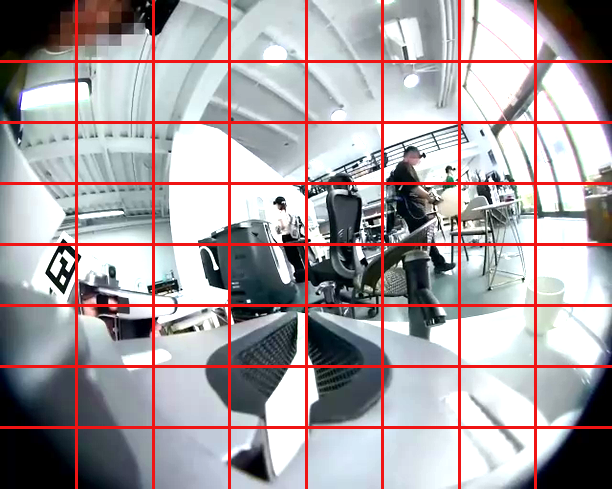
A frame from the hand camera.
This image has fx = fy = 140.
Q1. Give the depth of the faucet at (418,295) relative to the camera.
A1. 0.19 m

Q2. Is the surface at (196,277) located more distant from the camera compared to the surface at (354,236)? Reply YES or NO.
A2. YES

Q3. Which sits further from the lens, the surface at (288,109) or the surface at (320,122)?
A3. the surface at (320,122)

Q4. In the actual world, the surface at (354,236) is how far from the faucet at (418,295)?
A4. 0.89 m

